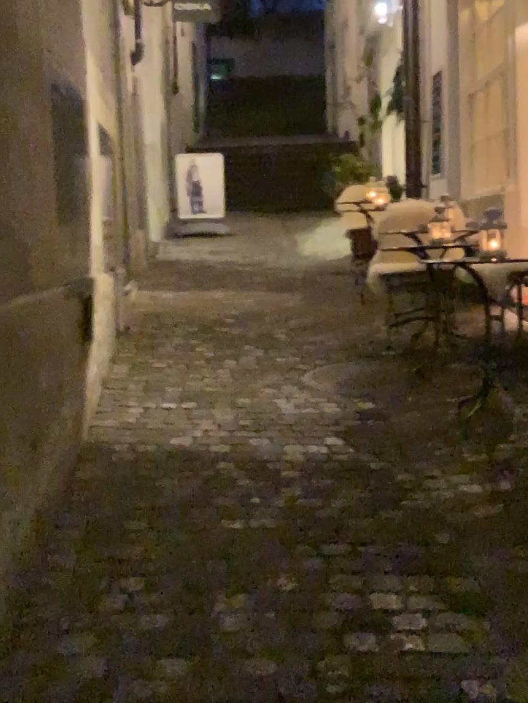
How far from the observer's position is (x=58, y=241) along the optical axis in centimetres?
343

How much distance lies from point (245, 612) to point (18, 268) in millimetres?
1131

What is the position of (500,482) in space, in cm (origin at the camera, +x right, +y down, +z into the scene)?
(86, 48, 351)

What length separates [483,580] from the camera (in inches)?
109

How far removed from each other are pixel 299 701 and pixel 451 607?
0.62 metres

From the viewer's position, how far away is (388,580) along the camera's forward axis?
2765mm

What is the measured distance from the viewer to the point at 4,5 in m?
2.57

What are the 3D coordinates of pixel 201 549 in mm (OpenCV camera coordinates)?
(-192, 605, 2957)

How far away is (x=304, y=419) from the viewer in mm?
4358

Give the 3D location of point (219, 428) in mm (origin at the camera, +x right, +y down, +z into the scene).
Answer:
(-197, 338, 4207)

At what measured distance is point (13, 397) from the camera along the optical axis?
8.18 ft

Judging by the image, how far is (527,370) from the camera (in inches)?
190

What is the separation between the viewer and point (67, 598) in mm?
2607

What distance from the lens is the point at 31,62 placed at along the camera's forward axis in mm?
2975
